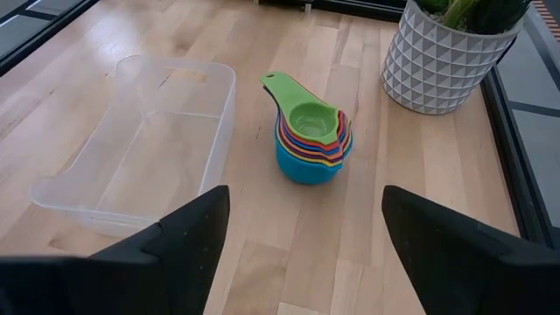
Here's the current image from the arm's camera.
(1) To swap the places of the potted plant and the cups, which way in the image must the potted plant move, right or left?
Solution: Left
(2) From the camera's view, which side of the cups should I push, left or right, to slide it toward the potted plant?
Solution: Left
